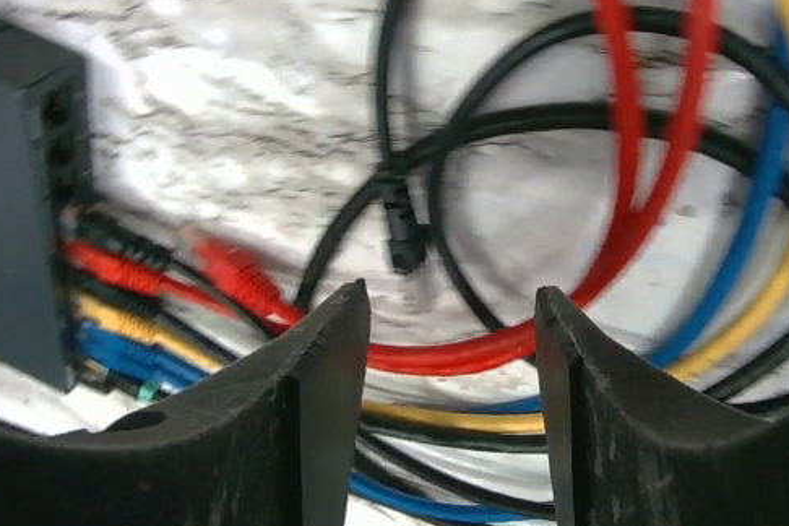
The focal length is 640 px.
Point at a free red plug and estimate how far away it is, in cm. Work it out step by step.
Pixel: (245, 280)
Edges: (227, 294), (260, 261)
Span in the image = √((260 − 227)² + (294 − 261)²) = 47 px
Actual span ≈ 1.5 cm
Distance = focal length × actual span ÷ span in the image = 640 × 1.5 ÷ 47 = 20.4 cm
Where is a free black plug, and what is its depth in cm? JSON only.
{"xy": [408, 237], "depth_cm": 17.4}
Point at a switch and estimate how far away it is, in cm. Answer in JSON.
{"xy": [8, 215], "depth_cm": 20.3}
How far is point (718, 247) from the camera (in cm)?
16.9
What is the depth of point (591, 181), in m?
0.168
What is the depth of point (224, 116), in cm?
18.9
